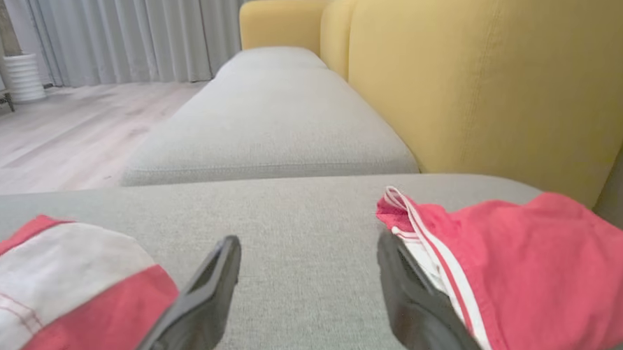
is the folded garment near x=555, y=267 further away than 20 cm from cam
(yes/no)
Yes.
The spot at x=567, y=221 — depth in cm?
29.4 cm.
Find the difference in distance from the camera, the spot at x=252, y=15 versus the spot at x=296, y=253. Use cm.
244.3 cm.
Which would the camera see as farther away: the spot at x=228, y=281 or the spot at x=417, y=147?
The spot at x=417, y=147.
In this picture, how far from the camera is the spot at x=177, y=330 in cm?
7.0 cm.
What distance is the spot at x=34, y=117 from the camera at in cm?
244.9 cm.
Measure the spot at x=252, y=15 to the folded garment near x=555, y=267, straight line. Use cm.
285.2 cm.
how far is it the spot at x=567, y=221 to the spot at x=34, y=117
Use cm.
311.8 cm.
